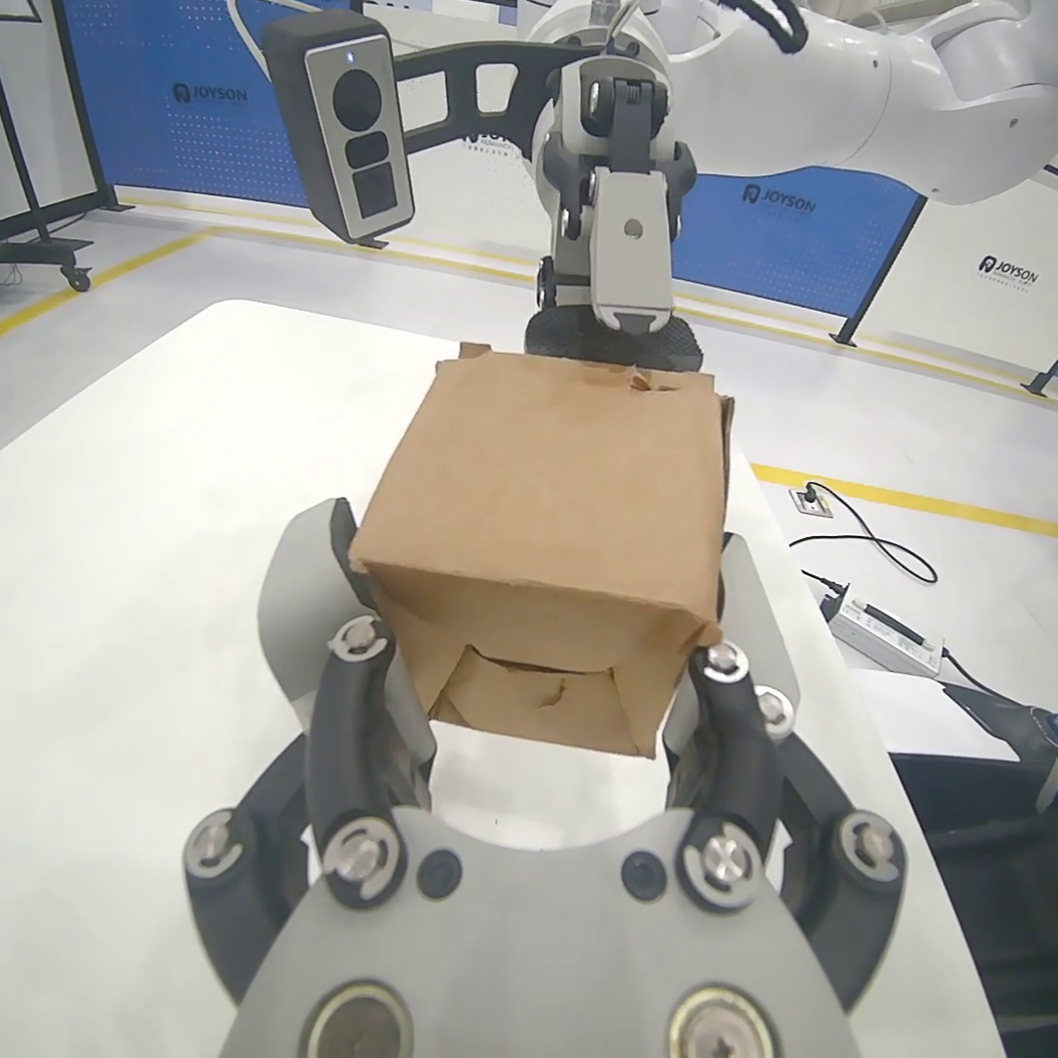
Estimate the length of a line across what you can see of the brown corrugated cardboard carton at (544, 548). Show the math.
Physical size ≈ 7.1 cm
Opposite edges: (360, 525), (718, 571)
Size in pixels = √((718 - 360)² + (571 - 525)²) = 361 px
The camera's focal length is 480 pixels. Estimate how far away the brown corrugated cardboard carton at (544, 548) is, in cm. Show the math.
Depth = focal length × physical size / size in pixels = 480 × 7.1 / 361 = 9.4 cm
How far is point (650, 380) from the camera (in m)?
0.130
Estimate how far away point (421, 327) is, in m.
2.034
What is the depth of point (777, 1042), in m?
0.044
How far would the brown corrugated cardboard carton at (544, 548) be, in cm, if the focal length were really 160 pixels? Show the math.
Depth = focal length × physical size / size in pixels = 160 × 7.1 / 361 = 3.1 cm
